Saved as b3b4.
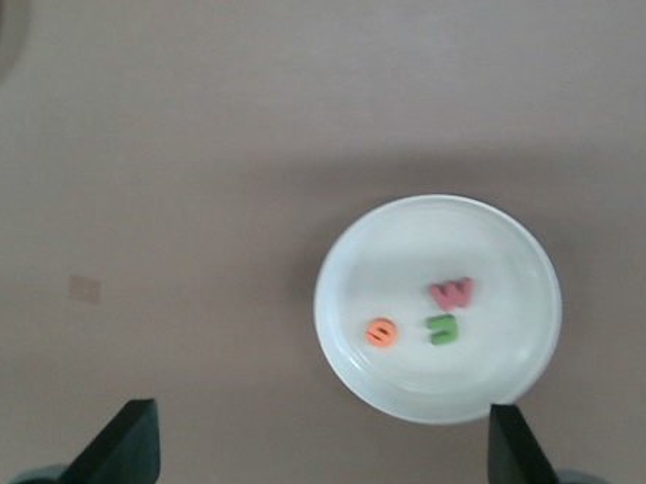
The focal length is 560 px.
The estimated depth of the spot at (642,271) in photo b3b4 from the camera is 439 millimeters.
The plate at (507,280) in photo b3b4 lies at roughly 456 millimeters from the camera.
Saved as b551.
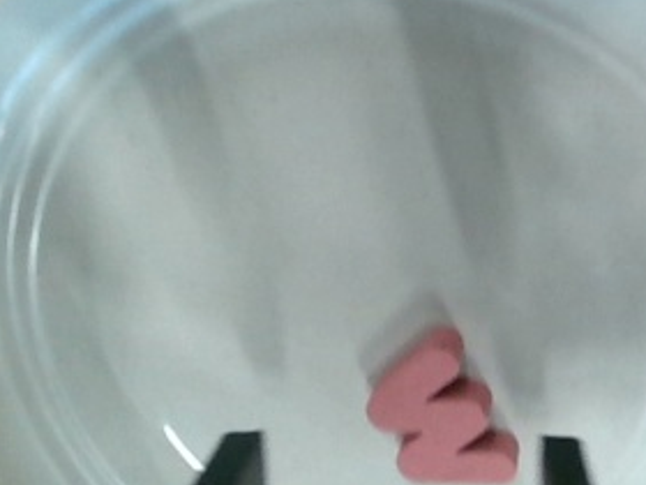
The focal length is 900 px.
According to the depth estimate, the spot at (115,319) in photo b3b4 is 532 millimeters from the camera.
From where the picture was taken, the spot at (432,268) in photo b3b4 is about 464 millimeters away.
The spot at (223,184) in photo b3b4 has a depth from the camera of 481 millimeters.
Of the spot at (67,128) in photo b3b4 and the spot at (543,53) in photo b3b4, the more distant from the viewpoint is the spot at (67,128) in photo b3b4.
